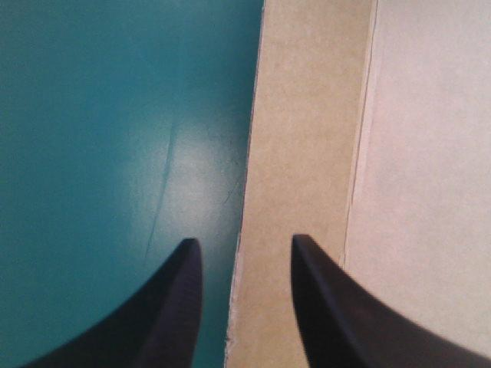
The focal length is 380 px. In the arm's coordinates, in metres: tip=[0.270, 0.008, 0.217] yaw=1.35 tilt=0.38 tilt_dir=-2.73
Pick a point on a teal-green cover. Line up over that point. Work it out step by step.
Teal-green cover: pixel (126, 95)
Going straight down, the gripper lands at: (283, 213)
Gap right in the picture: about -0.129 m
Gap up in the picture: about 0.079 m
Picture right, in the arm's axes = (cos(yaw), sin(yaw)) = (cos(1.35), sin(1.35)) = (0.219, 0.976)
Picture up, in the arm's axes = (-sin(yaw), cos(yaw)) = (-0.976, 0.219)
Move = gap right * picture right + gap up * picture up = -0.129 * (0.219, 0.976) + 0.079 * (-0.976, 0.219) = (-0.105, -0.109) m
Goal = tip + move = (0.270, 0.008) + (-0.105, -0.109) = (0.165, -0.101) m
Distance to move = sqrt((-0.105)^2 + (-0.109)^2) = 0.151 m
Lined up to begin with (within 0.02 m)? 0.151 >= 0.02, so no
